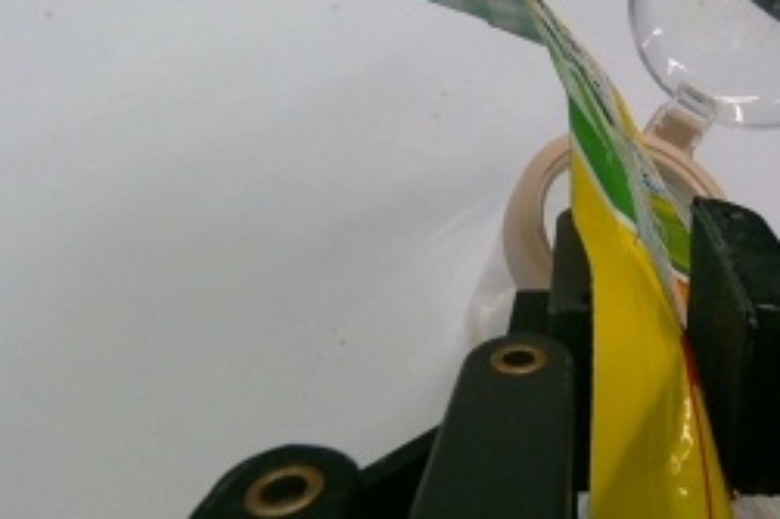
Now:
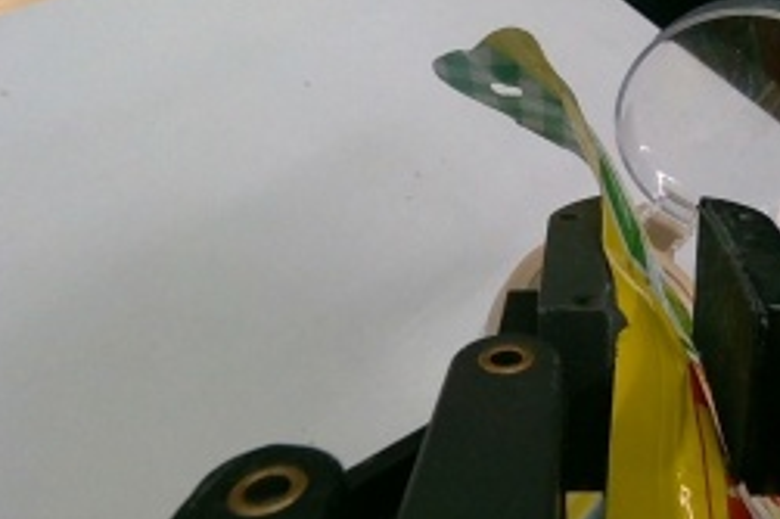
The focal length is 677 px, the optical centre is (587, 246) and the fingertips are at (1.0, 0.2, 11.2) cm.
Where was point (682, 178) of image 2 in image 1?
[694, 68]
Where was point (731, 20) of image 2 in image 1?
out of view
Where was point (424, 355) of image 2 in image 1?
[446, 271]
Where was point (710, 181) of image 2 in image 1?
[724, 72]
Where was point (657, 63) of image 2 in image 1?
out of view
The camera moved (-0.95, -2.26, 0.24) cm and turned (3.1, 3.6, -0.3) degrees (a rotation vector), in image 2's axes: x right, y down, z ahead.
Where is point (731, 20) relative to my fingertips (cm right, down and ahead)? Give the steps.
Same point in image 1: out of view, so can't triangulate
Estimated depth ≈ 19.4 cm
Right of the camera = (x - centre x) × depth / focal length = (731 - 587) × 19.4 / 677 = 4.1 cm
Down from the camera = (y - centre y) × depth / focal length = (20 - 246) × 19.4 / 677 = -6.5 cm
Offset = (right, down, depth) - fingertips = (4.1, -6.5, 19.4) - (1.0, 0.2, 11.2) = (3.1, -6.7, 8.2) cm
Between the fingers? no
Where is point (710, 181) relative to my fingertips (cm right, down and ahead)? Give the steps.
Same point in image 1: (724, 72)
Lens distortion: small
With the camera's turn undone = (724, 72) rotated by (-3.1, -3.6, 0.3) degrees = (680, 113)
Parallax in y = 113 - 181 = -68 px
Pixels from centre = 113 - 246 = -133 px
Depth = (focal length × move down - pixels from centre × move ahead) / parallax = (677 × (-2.26) - (-133) × 0.24) / (-68) = (-1530.02 - (-31.92)) / (-68) = -1498.1 / (-68) = 22.0 cm
Right of the camera = (x - centre x) × depth / focal length = (710 - 587) × 22.0 / 677 = 4.0 cm
Down from the camera = (y - centre y) × depth / focal length = (181 - 246) × 22.0 / 677 = -2.1 cm
Offset = (right, down, depth) - fingertips = (4.0, -2.1, 22.0) - (1.0, 0.2, 11.2) = (3.0, -2.3, 10.8) cm
Between the fingers? no
